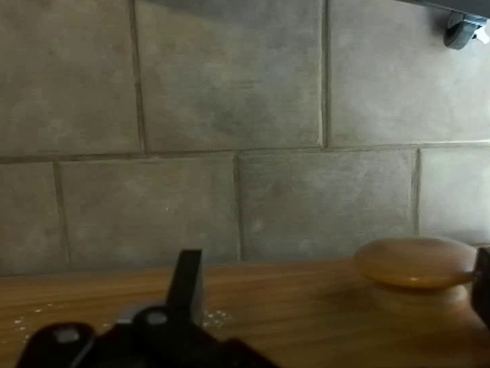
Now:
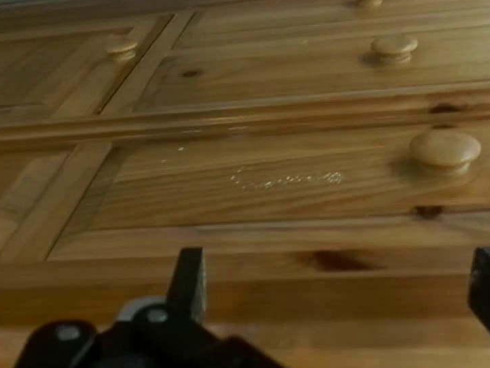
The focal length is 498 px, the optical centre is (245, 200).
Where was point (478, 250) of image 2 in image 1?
on the gripper
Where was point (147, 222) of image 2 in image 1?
out of view
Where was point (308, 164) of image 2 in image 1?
out of view
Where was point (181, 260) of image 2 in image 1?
on the gripper
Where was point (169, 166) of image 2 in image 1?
out of view
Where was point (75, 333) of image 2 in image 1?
on the gripper
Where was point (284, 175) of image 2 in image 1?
out of view
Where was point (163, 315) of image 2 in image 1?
on the gripper
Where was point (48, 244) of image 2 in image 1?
out of view
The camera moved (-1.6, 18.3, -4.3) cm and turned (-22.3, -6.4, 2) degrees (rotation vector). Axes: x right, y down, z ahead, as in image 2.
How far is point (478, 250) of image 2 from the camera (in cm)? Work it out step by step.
Same point in image 1: it moves with the camera, so can't triangulate
Estimated depth ≈ 15.7 cm
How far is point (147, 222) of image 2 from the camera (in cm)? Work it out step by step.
Same point in image 1: out of view, so can't triangulate
Estimated depth ≈ 34.5 cm
